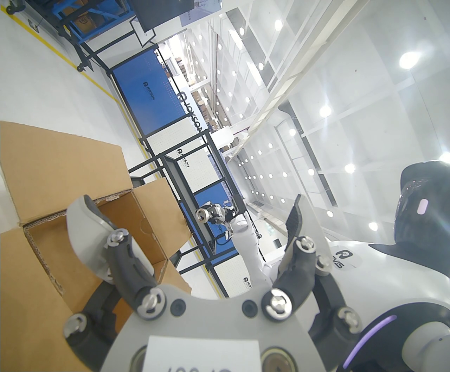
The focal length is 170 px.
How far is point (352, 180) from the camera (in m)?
5.22
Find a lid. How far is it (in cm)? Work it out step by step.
Pixel: (158, 203)
Edge pixels: (148, 183), (180, 247)
Span in the image = sqrt((180 - 148)^2 + (247 - 183)^2) = 72 px
Actual span: about 22.5 cm
Depth = focal length * actual span / span in the image = 170 * 22.5 / 72 = 53.1 cm
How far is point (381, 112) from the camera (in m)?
4.11
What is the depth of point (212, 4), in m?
2.70
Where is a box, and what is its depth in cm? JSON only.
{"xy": [49, 168], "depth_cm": 21.7}
